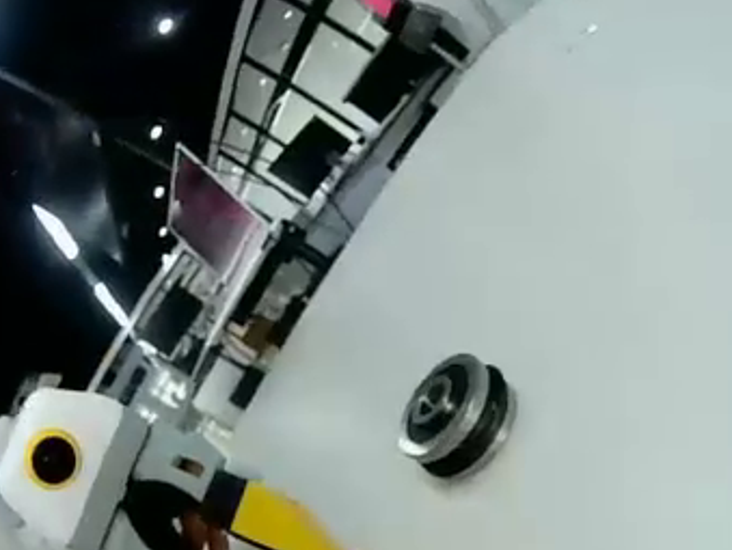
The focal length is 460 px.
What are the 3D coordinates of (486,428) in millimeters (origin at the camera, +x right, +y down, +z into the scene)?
(38, 46, 132)

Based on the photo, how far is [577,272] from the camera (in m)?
0.162

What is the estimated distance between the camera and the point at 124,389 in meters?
4.489

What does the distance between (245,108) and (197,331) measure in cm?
227.2

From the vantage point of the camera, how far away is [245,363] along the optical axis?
391.0 centimetres

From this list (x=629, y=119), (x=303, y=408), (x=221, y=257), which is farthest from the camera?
(x=221, y=257)

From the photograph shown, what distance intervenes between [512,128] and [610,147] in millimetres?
175

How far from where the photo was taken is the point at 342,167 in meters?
2.627

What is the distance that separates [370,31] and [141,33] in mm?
1590

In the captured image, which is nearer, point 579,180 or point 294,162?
point 579,180

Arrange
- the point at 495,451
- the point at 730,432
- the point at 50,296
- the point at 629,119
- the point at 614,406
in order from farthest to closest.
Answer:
the point at 50,296, the point at 629,119, the point at 495,451, the point at 614,406, the point at 730,432

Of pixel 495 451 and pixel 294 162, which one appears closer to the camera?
pixel 495 451

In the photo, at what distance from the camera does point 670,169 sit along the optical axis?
0.146 metres

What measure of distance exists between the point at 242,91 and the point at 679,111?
14.677 ft

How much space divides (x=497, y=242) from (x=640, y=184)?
96mm

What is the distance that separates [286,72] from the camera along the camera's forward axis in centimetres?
370.4

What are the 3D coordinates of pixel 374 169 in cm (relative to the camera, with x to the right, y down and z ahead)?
(4.2, -50.7, 214.0)

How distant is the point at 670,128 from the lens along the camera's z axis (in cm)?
16.1

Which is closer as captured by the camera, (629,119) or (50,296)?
(629,119)

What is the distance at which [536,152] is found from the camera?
0.282 meters

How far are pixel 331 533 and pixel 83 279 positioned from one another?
4.383 meters

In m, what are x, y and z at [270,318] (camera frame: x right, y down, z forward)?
(-0.813, 0.359, 3.849)

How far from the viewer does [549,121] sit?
29.8cm
